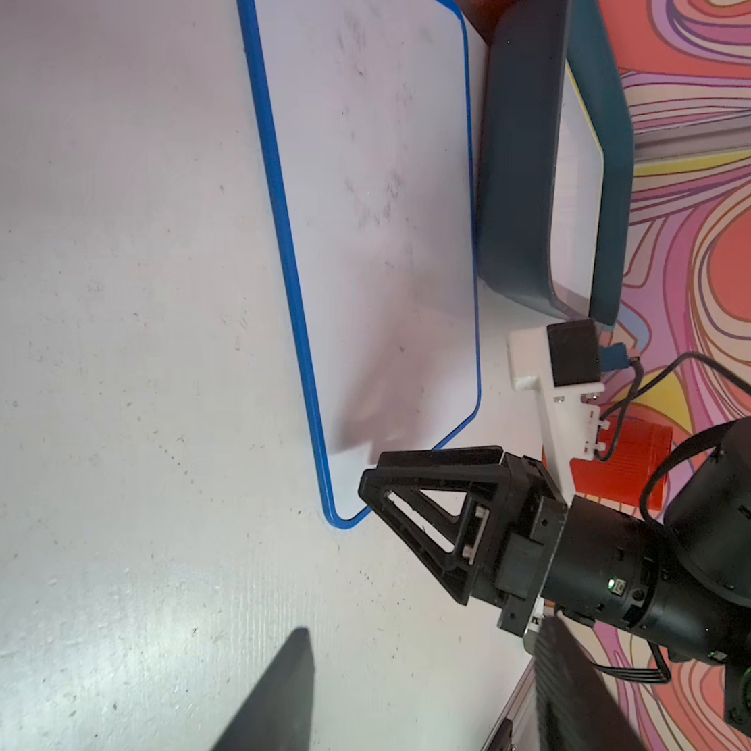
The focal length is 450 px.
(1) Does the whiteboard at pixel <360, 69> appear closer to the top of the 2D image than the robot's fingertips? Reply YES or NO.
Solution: YES
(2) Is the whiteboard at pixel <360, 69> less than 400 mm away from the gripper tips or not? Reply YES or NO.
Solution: YES
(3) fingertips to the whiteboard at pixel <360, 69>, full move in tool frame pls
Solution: 28 mm to the left, then 128 mm up, then 245 mm forward
